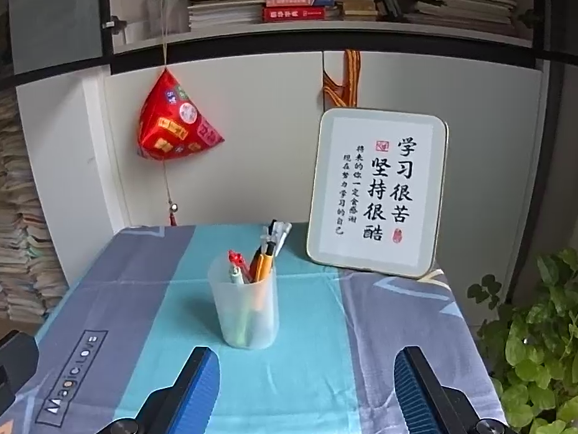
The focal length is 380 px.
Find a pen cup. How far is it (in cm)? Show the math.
Location: (247, 308)
Edge pixels: (215, 304), (277, 300)
Size in the image = sqrt((277 - 215)^2 + (304 - 300)^2) = 62 px
Real size ≈ 6.8 cm
Depth = focal length * real size / size in the image = 380 * 6.8 / 62 = 41.7 cm
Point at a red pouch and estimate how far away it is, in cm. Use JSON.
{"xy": [175, 128], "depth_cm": 70.3}
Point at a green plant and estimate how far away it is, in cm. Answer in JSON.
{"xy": [565, 358], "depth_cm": 54.2}
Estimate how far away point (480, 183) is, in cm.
86.4
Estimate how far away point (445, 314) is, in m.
0.471
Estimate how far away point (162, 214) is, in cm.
93.2
